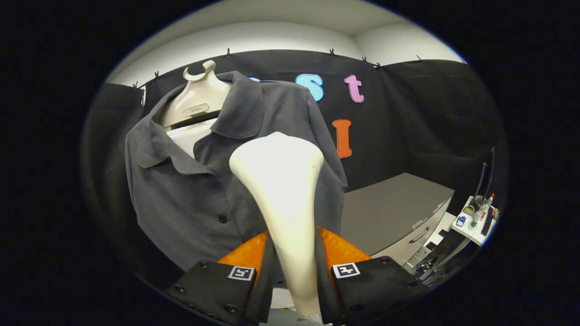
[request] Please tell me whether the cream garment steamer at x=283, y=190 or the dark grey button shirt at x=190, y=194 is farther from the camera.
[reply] The dark grey button shirt
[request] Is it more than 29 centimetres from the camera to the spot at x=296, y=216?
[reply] No
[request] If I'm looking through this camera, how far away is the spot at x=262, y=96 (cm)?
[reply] 22.4 centimetres
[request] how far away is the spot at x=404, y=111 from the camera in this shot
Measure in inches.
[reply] 38.7 inches
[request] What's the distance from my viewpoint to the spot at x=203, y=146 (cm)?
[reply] 20.2 centimetres
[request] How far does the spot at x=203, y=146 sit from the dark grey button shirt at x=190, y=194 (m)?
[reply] 0.095 metres
